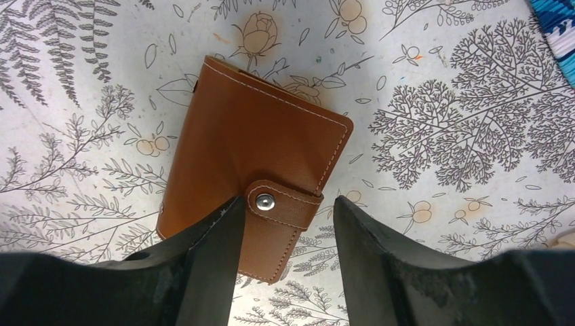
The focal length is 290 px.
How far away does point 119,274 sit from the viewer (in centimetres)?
4.2

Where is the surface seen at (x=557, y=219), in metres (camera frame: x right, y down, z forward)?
(0.160, 0.032, 0.173)

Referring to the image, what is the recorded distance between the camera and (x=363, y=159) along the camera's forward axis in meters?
0.163

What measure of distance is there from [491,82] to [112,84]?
19.4 cm

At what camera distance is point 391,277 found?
62 millimetres

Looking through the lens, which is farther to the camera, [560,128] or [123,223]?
[123,223]

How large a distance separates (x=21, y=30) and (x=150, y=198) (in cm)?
10.4

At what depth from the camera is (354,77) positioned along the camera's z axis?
147mm

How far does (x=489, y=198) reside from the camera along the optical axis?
0.170 metres

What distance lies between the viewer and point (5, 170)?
0.172 metres

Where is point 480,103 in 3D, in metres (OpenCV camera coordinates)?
(0.098, -0.032, 0.150)

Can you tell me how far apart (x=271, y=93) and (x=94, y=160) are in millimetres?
116

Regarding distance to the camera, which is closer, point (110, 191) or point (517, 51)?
point (517, 51)

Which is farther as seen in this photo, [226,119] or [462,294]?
[226,119]

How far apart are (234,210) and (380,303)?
70 millimetres

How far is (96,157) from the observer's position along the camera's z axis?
16.7 cm

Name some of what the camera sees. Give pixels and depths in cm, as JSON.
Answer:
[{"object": "card holder", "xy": [251, 150], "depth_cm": 13.9}, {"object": "metal stud", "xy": [264, 200], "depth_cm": 14.3}]

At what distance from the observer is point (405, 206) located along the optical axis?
0.569ft
